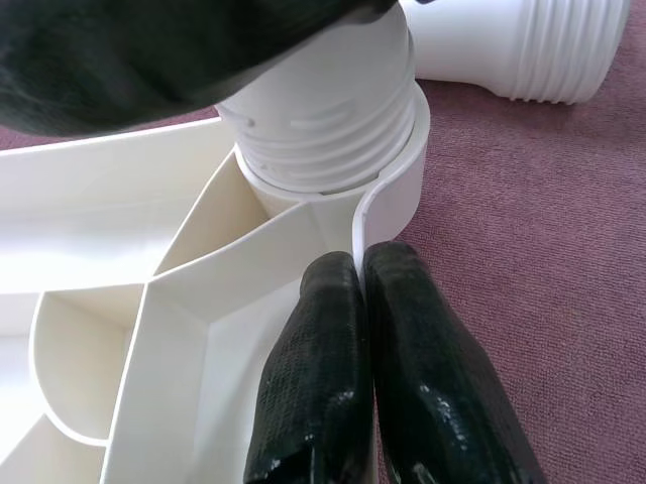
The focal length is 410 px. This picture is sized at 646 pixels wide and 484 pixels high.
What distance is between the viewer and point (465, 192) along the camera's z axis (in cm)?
17.1

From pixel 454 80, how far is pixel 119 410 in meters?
0.197

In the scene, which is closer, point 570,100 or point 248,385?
point 248,385

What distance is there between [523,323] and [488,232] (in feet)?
0.123

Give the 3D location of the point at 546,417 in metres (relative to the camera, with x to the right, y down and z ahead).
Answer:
(0.068, 0.055, 0.126)

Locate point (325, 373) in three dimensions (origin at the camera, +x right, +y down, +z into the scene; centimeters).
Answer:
(0.0, 1.8, 5.5)

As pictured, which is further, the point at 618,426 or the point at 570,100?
the point at 570,100

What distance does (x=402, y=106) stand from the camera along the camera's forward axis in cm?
10.2

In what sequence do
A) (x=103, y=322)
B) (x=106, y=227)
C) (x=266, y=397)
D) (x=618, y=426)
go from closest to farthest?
(x=266, y=397) < (x=618, y=426) < (x=103, y=322) < (x=106, y=227)

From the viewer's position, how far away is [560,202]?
0.162 meters

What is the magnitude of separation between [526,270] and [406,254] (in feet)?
0.296

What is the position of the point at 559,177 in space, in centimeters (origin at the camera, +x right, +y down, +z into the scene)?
(9.6, -2.6, 16.8)

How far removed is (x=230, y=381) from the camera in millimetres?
144

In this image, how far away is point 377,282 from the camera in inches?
2.95

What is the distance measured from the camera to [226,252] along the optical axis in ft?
0.449

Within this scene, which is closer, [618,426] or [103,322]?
[618,426]

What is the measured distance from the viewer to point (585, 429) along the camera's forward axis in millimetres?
124

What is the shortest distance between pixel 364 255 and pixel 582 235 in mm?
109

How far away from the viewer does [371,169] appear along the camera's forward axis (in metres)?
0.118

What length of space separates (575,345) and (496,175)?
74 mm

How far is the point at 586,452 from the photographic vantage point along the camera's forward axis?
121 millimetres

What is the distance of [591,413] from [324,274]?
0.106 m

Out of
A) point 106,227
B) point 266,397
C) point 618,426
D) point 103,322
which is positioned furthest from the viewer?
point 106,227
